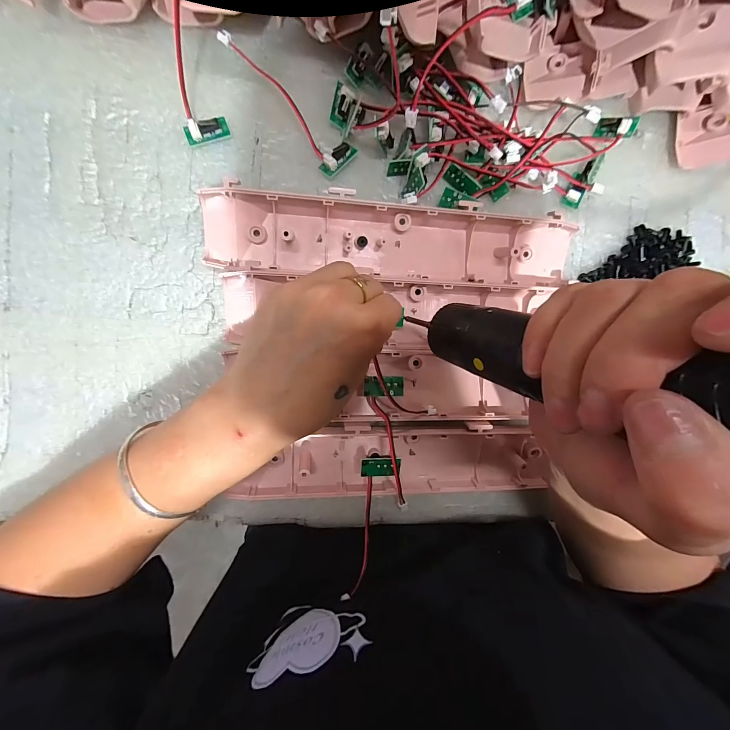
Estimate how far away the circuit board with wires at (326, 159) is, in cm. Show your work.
Opposite edges: (217, 35), (346, 164)
True span ≈ 13.0 cm
Span in pixels = √((346 - 217)² + (164 - 35)²) = 182 px
Focal length ≈ 330 px
Depth = focal length × true span / span in pixels = 330 × 13.0 / 182 = 23.6 cm
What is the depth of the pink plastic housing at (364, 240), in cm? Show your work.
Opposite edges: (203, 224), (567, 250)
True span ≈ 26.9 cm
Span in pixels = √((567 - 203)² + (250 - 224)²) = 365 px
Depth = focal length × true span / span in pixels = 330 × 26.9 / 365 = 24.3 cm
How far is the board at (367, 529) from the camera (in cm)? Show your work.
Opposite edges: (398, 459), (343, 599)
True span ≈ 11.3 cm
Span in pixels = √((398 - 343)² + (599 - 459)²) = 150 px
Depth = focal length × true span / span in pixels = 330 × 11.3 / 150 = 24.9 cm
